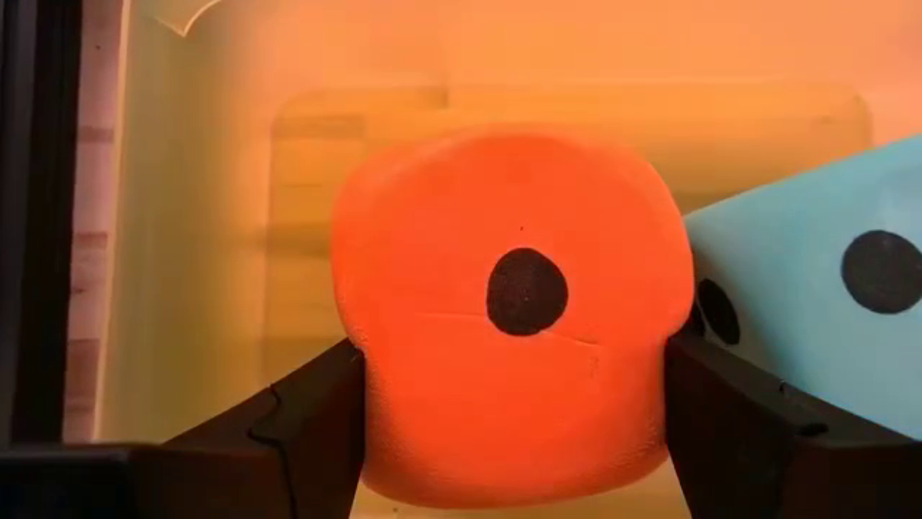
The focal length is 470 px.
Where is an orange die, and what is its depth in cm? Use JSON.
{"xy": [512, 309], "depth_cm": 8.7}
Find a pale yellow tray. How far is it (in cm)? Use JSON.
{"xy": [189, 216], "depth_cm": 18.2}
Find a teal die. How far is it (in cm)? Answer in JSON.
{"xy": [821, 317], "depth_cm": 8.9}
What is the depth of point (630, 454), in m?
0.088
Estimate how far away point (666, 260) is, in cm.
8.9
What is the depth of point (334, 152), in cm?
18.4
